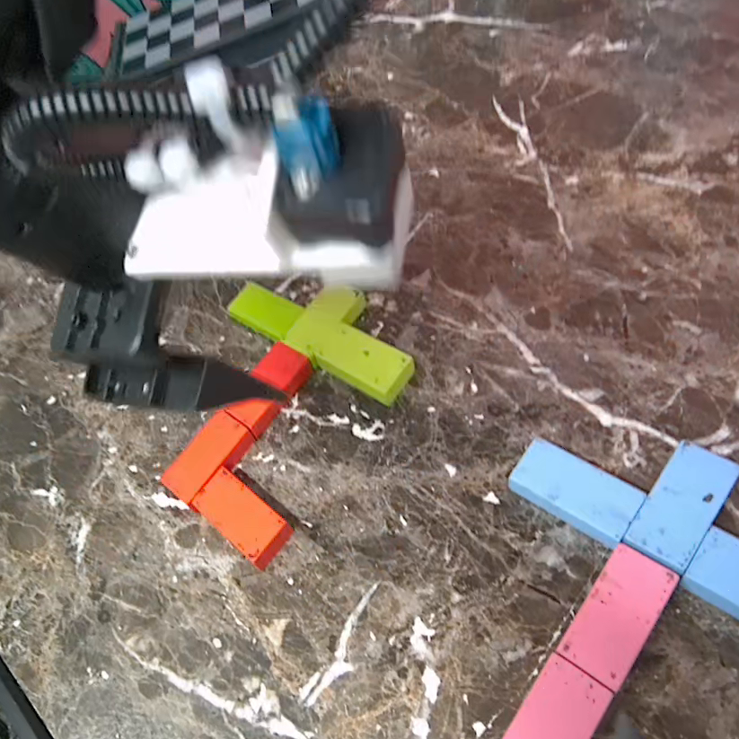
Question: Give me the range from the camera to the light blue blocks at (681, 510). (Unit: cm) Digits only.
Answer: 29.6

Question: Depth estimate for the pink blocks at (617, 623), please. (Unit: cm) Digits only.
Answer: 28.0

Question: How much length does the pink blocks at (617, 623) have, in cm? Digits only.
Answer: 6.0

